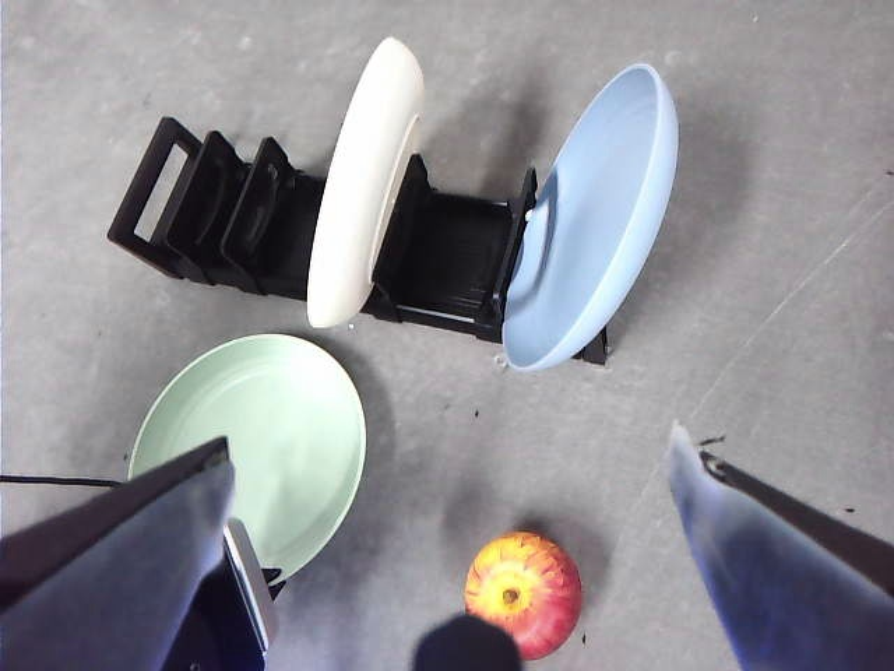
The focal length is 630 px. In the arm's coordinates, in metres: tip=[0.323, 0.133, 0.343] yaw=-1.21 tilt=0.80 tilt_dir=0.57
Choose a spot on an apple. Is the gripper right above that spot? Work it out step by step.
Apple: at (524, 592)
Spot straight below the gripper: (549, 552)
Offset right in the picture ≈ -0.016 m
Offset up in the picture ≈ -0.022 m
Picture right, in the arm's axes = (cos(yaw), sin(yaw)) = (cos(-1.21), sin(-1.21)) = (0.353, -0.936)
Picture up, in the arm's axes = (-sin(yaw), cos(yaw)) = (0.936, 0.353)
Move = offset right · picture right + offset up · picture up = -0.016 · (0.353, -0.936) + (-0.022) · (0.936, 0.353) = (-0.026, 0.007) m
Goal = tip + move = (0.323, 0.133) + (-0.026, 0.007) = (0.297, 0.140) m
Length of the move = √((-0.026)² + 0.007²) = 0.027 m
Lined up (within 0.02 m)? 0.027 ≥ 0.02, so no
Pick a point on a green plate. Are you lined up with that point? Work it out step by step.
Green plate: at (253, 435)
Spot straight below the gripper: (549, 552)
Offset right in the picture ≈ -0.236 m
Offset up in the picture ≈ 0.096 m
Picture right, in the arm's axes = (cos(yaw), sin(yaw)) = (cos(-1.21), sin(-1.21)) = (0.353, -0.936)
Picture up, in the arm's axes = (-sin(yaw), cos(yaw)) = (0.936, 0.353)
Move = offset right · picture right + offset up · picture up = -0.236 · (0.353, -0.936) + 0.096 · (0.936, 0.353) = (0.007, 0.255) m
Goal = tip + move = (0.323, 0.133) + (0.007, 0.255) = (0.330, 0.388) m
Length of the move = √(0.007² + 0.255²) = 0.255 m
Lined up (within 0.02 m)? 0.255 ≥ 0.02, so no
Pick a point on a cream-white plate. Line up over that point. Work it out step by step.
Cream-white plate: at (366, 174)
Spot straight below the gripper: (549, 552)
Offset right in the picture ≈ -0.079 m
Offset up in the picture ≈ 0.185 m
Picture right, in the arm's axes = (cos(yaw), sin(yaw)) = (cos(-1.21), sin(-1.21)) = (0.353, -0.936)
Picture up, in the arm's axes = (-sin(yaw), cos(yaw)) = (0.936, 0.353)
Move = offset right · picture right + offset up · picture up = -0.079 · (0.353, -0.936) + 0.185 · (0.936, 0.353) = (0.145, 0.139) m
Goal = tip + move = (0.323, 0.133) + (0.145, 0.139) = (0.468, 0.272) m
Length of the move = √(0.145² + 0.139²) = 0.201 m
Lined up already (within 0.02 m)? 0.201 ≥ 0.02, so no
